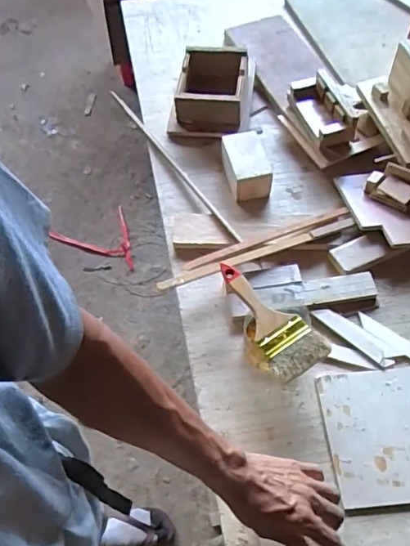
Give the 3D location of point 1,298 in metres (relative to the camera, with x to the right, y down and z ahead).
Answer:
(-0.120, 0.016, 0.283)

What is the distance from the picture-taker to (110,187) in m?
1.964

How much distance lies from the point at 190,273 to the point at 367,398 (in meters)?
0.303

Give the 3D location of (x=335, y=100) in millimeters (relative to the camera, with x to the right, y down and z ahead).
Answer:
(228, -297, 877)

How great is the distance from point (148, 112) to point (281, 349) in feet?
1.939

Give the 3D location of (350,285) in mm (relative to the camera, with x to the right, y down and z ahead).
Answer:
(220, 22, 735)

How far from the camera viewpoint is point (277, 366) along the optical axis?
0.604m

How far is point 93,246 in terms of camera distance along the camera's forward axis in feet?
5.825

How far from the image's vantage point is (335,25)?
1143 mm

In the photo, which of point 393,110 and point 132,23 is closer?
point 393,110

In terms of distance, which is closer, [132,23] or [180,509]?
[132,23]

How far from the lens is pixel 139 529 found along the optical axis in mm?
1231

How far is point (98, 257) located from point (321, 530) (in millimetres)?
1413

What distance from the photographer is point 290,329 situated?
63.1 centimetres

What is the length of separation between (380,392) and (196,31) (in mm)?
903

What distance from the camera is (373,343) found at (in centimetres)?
68.7

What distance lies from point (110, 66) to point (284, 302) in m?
1.894

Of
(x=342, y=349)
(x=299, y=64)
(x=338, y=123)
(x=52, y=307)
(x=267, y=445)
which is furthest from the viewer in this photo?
(x=299, y=64)

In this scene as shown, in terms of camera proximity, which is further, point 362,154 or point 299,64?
point 299,64

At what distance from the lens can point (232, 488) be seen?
1.586 ft

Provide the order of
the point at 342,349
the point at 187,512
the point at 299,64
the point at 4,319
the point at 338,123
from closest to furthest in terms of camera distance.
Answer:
1. the point at 4,319
2. the point at 342,349
3. the point at 338,123
4. the point at 299,64
5. the point at 187,512

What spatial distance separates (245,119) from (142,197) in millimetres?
995

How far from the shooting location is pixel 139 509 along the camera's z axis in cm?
125.8
